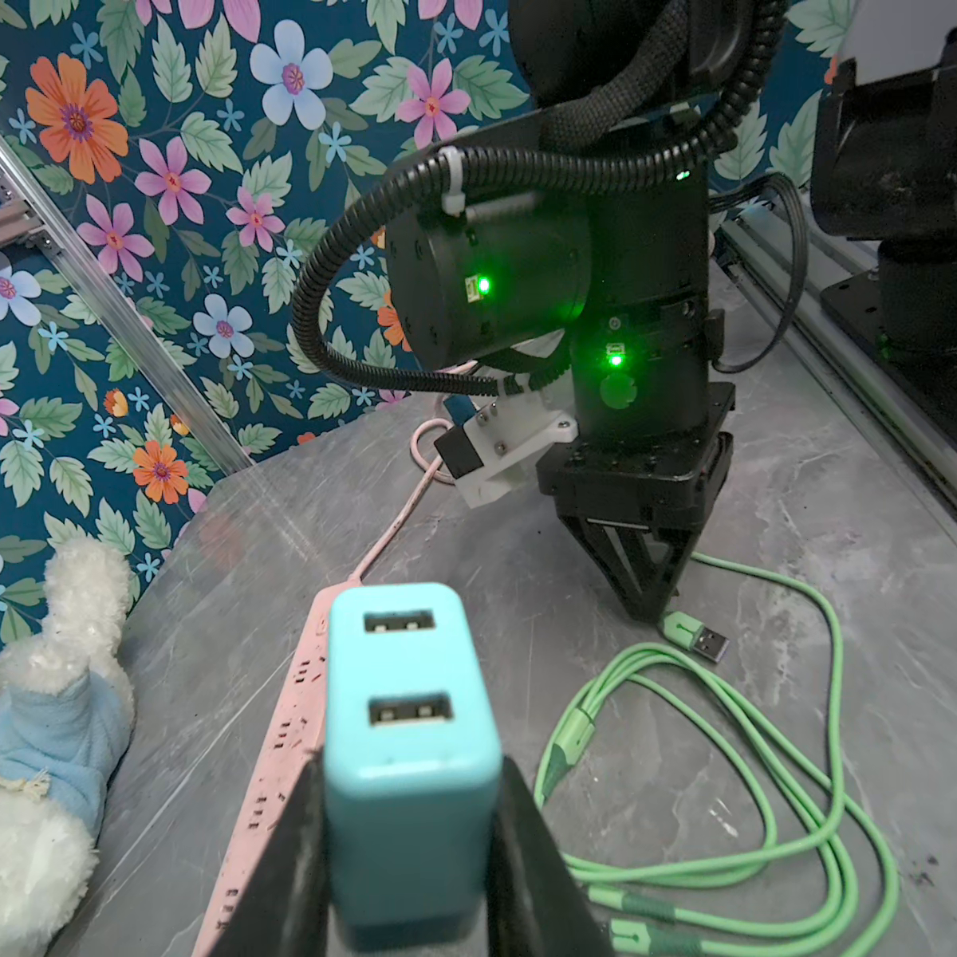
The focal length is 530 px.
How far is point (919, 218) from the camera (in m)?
0.243
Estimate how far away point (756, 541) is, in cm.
30.1
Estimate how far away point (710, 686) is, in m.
0.254
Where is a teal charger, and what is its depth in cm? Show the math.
Position in the image: (411, 735)
Edge pixels: (324, 770), (501, 761)
Apparent span = √((501 - 324)² + (770 - 761)²) = 177 px
Actual span ≈ 2.6 cm
Depth = focal length × actual span / apparent span = 530 × 2.6 / 177 = 7.8 cm
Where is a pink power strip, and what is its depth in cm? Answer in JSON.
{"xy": [294, 735], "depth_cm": 33.2}
